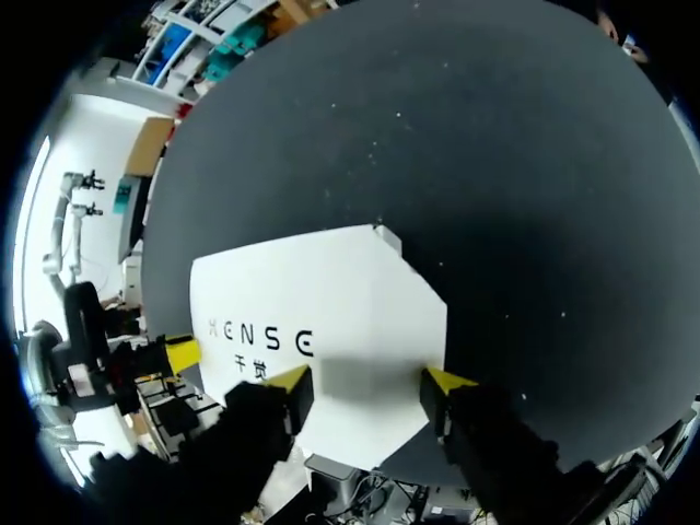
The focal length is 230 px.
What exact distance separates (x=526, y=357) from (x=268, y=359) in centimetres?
16.7

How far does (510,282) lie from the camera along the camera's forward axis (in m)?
0.12

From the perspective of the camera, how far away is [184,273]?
278 millimetres

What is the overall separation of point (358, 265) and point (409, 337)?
0.04m

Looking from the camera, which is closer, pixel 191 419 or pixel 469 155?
pixel 469 155

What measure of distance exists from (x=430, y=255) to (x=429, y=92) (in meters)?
0.14

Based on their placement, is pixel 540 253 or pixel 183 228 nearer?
pixel 540 253

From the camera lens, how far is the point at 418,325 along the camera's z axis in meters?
0.11

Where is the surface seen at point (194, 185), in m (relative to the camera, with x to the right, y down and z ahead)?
(-0.290, -0.161, 0.282)

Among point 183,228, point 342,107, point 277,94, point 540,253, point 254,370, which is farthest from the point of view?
point 183,228

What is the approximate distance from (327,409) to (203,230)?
10.99 inches

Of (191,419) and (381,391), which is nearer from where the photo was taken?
(381,391)

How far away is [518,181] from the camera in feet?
0.37

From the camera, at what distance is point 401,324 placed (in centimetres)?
10.9

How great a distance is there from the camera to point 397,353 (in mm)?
109

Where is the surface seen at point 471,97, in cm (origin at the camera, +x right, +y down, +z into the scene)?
(8.3, -14.3, 12.2)

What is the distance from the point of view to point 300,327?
0.13 metres

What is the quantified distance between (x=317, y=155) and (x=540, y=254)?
0.19 metres

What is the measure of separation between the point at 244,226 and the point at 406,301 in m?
0.19

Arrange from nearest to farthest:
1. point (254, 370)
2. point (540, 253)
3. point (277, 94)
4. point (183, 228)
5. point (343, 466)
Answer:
point (540, 253) → point (254, 370) → point (277, 94) → point (183, 228) → point (343, 466)

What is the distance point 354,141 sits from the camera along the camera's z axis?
0.528 ft

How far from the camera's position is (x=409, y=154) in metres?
0.14

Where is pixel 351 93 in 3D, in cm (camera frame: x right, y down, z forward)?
(-1.3, -17.7, 16.4)
